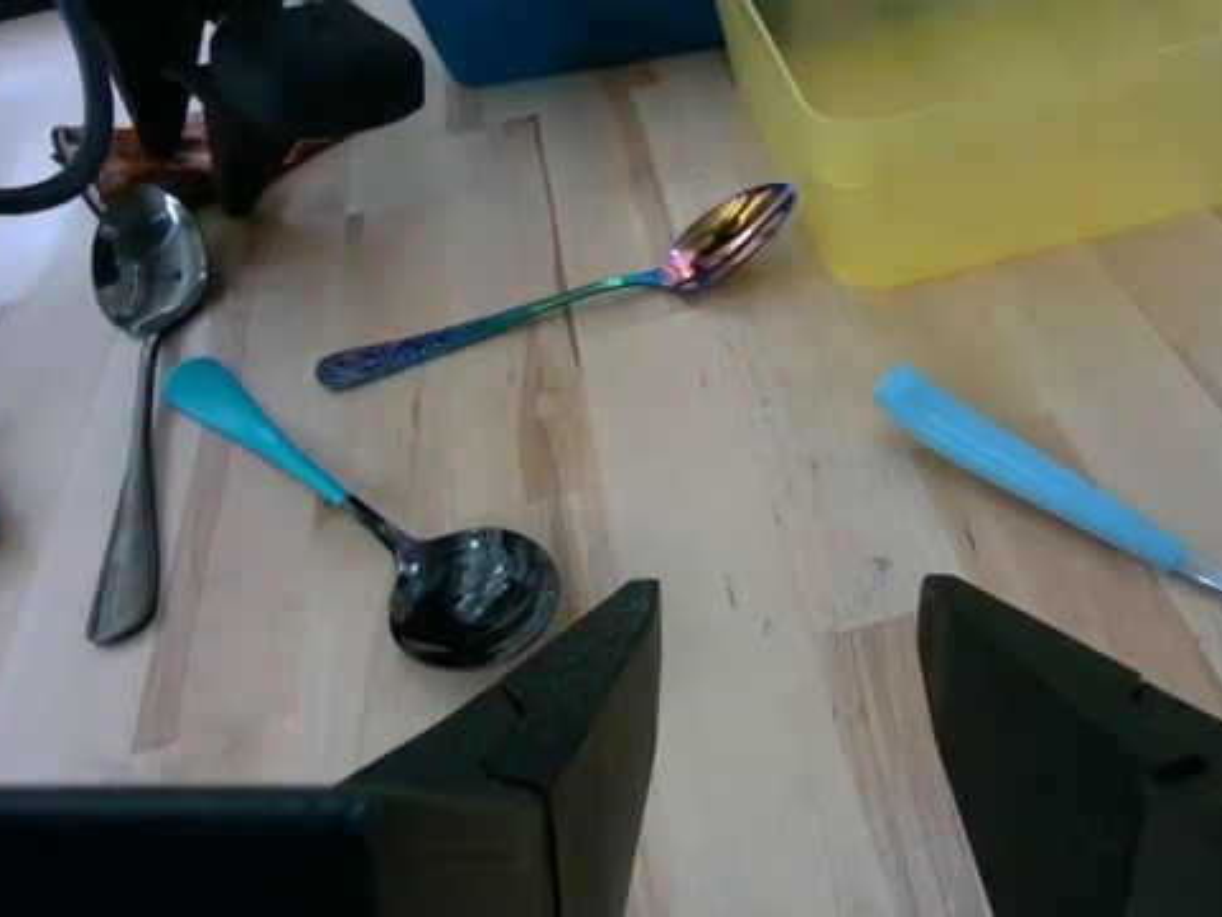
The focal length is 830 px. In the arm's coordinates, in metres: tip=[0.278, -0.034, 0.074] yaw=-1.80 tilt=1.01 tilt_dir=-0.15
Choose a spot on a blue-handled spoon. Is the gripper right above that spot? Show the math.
Blue-handled spoon: pixel (474, 584)
Where the gripper would land: (818, 804)
Error right in the image: about -0.082 m
Error up in the image: about 0.051 m
Image right, in the arm's axes = (cos(yaw), sin(yaw)) = (cos(-1.80), sin(-1.80)) = (-0.227, -0.974)
Image up, in the arm's axes = (-sin(yaw), cos(yaw)) = (0.974, -0.227)
Move = error right * image right + error up * image up = -0.082 * (-0.227, -0.974) + 0.051 * (0.974, -0.227) = (0.068, 0.068) m
Goal = tip + move = (0.278, -0.034) + (0.068, 0.068) = (0.346, 0.034) m
Distance to move = sqrt(0.068^2 + 0.068^2) = 0.096 m
Lined up (within 0.02 m)? 0.096 >= 0.02, so no
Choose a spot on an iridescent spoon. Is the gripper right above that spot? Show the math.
Iridescent spoon: pixel (719, 243)
Where the gripper would land: (818, 804)
Error right in the image: about -0.019 m
Error up in the image: about 0.179 m
Image right, in the arm's axes = (cos(yaw), sin(yaw)) = (cos(-1.80), sin(-1.80)) = (-0.227, -0.974)
Image up, in the arm's axes = (-sin(yaw), cos(yaw)) = (0.974, -0.227)
Move = error right * image right + error up * image up = -0.019 * (-0.227, -0.974) + 0.179 * (0.974, -0.227) = (0.179, -0.022) m
Goal = tip + move = (0.278, -0.034) + (0.179, -0.022) = (0.457, -0.056) m
Distance to move = sqrt(0.179^2 + (-0.022)^2) = 0.180 m
Lined up (within 0.02 m)? 0.180 >= 0.02, so no
